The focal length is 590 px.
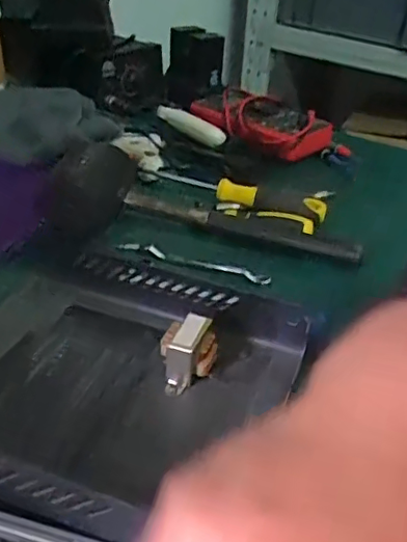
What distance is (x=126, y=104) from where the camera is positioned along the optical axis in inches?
31.10

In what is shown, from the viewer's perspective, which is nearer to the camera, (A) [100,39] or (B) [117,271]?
(B) [117,271]

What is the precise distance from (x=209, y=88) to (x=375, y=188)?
1.012ft

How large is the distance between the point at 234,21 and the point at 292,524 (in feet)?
5.42

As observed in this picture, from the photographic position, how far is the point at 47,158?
647mm

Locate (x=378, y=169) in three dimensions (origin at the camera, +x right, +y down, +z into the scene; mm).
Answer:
(219, -127, 725)

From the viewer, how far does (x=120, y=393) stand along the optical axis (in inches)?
14.76

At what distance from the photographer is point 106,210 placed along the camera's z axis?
22.15 inches

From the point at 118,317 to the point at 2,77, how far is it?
460mm

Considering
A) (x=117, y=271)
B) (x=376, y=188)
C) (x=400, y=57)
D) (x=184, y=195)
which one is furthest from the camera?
(x=400, y=57)

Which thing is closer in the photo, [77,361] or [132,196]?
[77,361]

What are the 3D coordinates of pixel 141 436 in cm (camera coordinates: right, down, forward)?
(-3.9, 10.5, 37.1)

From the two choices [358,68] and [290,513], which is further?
[358,68]

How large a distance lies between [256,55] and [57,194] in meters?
1.29

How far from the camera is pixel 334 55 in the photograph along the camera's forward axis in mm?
1603

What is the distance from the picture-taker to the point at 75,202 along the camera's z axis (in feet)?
1.83

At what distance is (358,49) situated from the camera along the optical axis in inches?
59.35

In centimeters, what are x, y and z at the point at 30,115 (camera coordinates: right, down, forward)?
(-20.1, -18.1, 69.9)

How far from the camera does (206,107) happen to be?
79.4cm

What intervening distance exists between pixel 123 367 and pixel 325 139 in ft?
1.39

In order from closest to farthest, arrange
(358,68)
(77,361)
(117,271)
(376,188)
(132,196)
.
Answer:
1. (77,361)
2. (117,271)
3. (132,196)
4. (376,188)
5. (358,68)

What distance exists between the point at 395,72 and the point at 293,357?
1.31 metres

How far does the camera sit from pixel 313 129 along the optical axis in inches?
27.40
